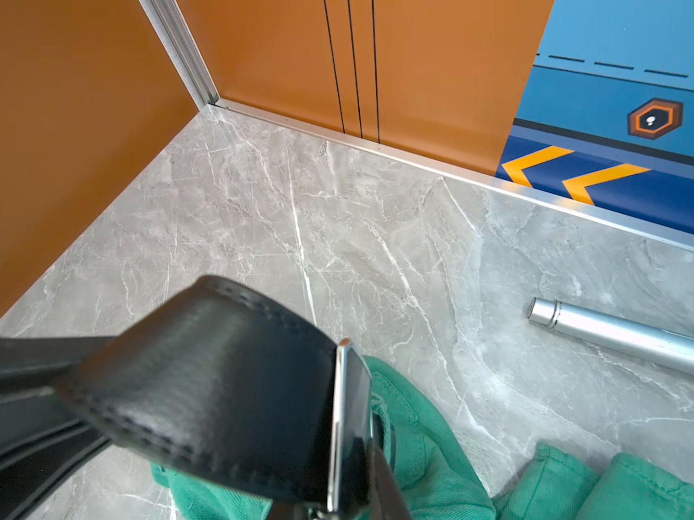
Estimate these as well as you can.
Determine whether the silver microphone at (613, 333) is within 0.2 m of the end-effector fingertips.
no
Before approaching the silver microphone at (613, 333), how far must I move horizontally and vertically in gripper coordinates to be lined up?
right 0.284 m, down 0.108 m
